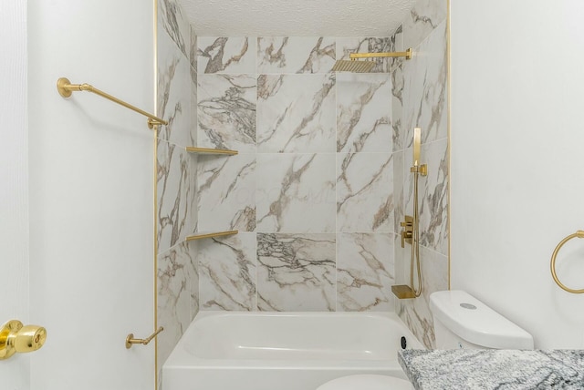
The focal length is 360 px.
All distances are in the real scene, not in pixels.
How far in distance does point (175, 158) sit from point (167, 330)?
89 centimetres

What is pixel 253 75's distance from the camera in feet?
8.18

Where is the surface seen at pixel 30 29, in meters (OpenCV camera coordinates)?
(-0.58, -0.37, 0.81)

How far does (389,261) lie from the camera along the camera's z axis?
2496 millimetres

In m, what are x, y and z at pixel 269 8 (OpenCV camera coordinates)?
(-0.13, -1.07, 2.08)

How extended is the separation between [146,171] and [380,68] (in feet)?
5.71

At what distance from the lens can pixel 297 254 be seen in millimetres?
2512

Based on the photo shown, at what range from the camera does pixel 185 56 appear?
2.17m

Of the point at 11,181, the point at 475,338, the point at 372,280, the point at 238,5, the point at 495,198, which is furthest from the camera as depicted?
the point at 372,280

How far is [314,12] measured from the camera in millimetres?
2133

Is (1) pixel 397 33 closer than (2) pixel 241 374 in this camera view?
No

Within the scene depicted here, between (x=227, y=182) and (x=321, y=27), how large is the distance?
1197mm

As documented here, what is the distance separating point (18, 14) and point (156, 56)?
3.36 ft

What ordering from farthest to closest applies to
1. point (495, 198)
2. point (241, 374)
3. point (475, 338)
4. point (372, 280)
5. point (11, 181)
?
point (372, 280), point (241, 374), point (495, 198), point (475, 338), point (11, 181)

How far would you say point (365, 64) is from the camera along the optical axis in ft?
7.33

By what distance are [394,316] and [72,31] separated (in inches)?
89.5

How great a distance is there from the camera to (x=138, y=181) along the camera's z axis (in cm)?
140

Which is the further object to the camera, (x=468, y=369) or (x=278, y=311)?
(x=278, y=311)

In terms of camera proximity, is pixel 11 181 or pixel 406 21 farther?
pixel 406 21

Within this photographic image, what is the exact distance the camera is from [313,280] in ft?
8.23

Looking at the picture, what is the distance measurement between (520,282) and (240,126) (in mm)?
1908

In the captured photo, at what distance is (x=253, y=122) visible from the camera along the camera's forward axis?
2498 millimetres

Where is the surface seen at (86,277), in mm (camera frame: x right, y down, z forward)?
(-583, 234, 1021)
